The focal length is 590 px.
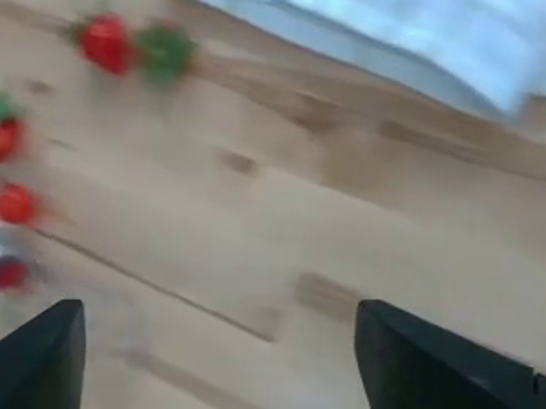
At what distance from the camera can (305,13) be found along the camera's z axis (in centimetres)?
32.4

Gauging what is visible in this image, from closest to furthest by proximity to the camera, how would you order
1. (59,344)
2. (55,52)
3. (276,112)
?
1. (59,344)
2. (276,112)
3. (55,52)

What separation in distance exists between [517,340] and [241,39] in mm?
214

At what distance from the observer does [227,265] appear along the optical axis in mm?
325

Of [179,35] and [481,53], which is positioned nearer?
[481,53]

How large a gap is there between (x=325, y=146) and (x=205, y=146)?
6.8 centimetres

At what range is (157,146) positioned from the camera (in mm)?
343

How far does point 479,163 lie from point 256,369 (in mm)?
154

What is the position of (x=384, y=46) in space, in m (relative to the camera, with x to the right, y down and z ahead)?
(0.054, -0.079, 0.309)

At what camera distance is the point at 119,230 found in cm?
33.8

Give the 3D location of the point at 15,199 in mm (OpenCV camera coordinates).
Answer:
(-152, -3, 330)

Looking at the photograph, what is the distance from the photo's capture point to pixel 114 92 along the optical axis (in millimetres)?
354

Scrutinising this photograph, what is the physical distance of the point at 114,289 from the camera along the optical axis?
332 mm

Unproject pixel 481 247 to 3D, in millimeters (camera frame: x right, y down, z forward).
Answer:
(100, 21, 309)

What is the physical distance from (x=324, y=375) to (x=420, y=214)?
0.096 m

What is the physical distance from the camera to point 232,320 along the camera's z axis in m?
0.320

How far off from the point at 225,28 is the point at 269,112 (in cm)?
5.9

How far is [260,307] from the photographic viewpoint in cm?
31.9

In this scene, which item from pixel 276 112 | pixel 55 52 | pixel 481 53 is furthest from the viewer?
pixel 55 52

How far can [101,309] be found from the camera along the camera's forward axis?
1.086 feet

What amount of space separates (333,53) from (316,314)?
5.52 inches

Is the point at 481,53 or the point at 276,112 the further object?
the point at 276,112
